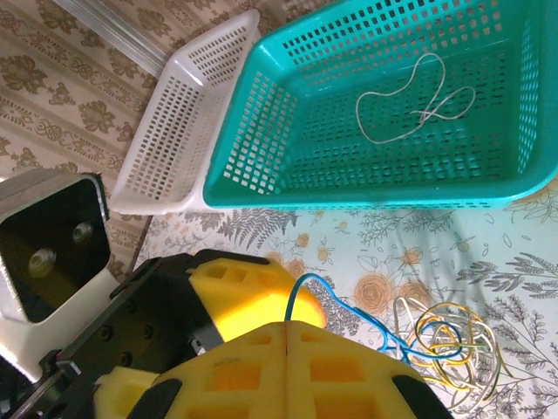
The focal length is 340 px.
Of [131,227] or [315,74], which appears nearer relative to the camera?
[315,74]

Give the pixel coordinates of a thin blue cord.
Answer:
(301, 283)

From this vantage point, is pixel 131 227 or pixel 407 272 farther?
pixel 131 227

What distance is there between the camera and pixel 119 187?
1.986 ft

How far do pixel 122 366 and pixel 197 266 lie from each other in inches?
2.02

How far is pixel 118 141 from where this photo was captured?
722 millimetres

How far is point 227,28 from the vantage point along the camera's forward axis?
578 mm

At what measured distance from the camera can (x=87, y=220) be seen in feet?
0.434

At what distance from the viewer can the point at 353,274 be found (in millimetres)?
370

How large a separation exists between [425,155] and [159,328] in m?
0.317

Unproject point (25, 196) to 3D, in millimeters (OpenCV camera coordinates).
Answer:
(-84, -4, 110)

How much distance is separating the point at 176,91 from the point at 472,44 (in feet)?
1.744

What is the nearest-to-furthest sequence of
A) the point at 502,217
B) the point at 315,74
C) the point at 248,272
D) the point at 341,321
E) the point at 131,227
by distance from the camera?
the point at 248,272, the point at 502,217, the point at 341,321, the point at 315,74, the point at 131,227

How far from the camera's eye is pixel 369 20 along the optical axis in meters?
0.396

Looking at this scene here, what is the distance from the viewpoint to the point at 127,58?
734 millimetres

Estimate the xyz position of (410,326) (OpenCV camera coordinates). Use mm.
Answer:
(119, 109, 314)

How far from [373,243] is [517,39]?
0.827 ft

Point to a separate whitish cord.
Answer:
[410, 96]

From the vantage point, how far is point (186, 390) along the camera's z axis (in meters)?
0.060
